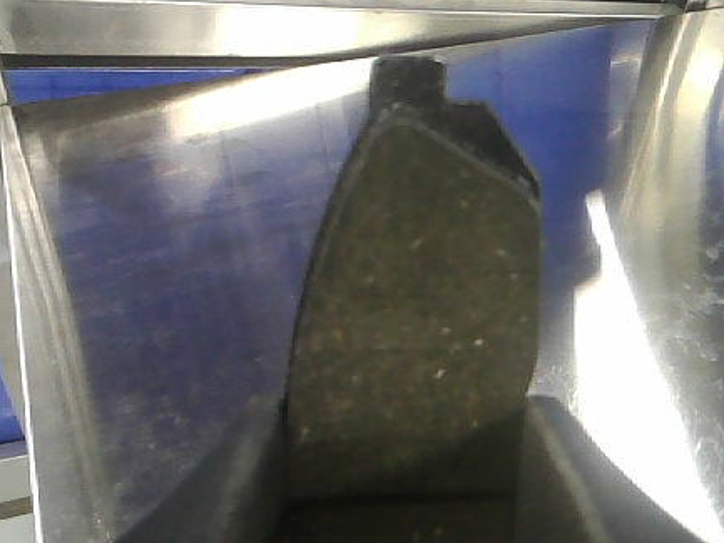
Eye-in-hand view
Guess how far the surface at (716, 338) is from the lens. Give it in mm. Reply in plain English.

The z-distance from the camera to the surface at (716, 338) is 432 mm.

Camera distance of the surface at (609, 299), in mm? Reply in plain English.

The estimated depth of the surface at (609, 299) from the camera is 449 mm.

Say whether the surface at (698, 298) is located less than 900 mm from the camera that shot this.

Yes

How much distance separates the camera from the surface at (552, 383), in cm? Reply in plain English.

Looking through the camera, the surface at (552, 383) is about 40.2 cm away.

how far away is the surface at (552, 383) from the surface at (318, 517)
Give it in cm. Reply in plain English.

The estimated distance from the surface at (552, 383) to the surface at (318, 517) is 30.1 cm.

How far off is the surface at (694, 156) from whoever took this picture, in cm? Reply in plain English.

From the viewpoint of this photo, the surface at (694, 156) is 55.9 cm away.

